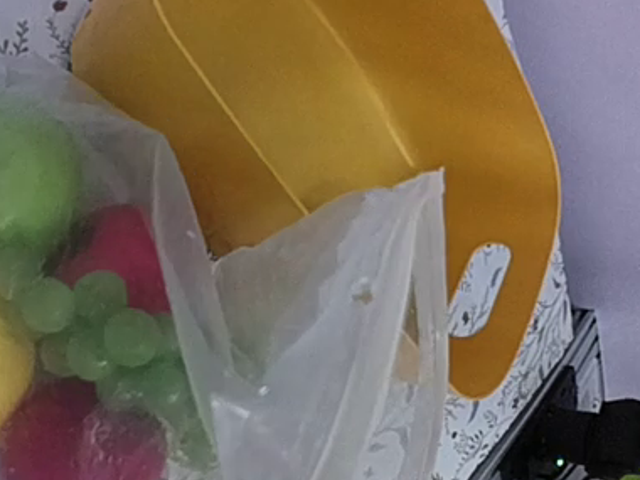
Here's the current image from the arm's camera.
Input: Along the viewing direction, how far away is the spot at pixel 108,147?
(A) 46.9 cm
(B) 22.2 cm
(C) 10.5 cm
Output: B
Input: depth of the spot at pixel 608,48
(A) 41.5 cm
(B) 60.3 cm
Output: B
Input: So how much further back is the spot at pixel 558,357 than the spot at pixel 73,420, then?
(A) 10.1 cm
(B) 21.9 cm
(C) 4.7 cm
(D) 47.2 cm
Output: D
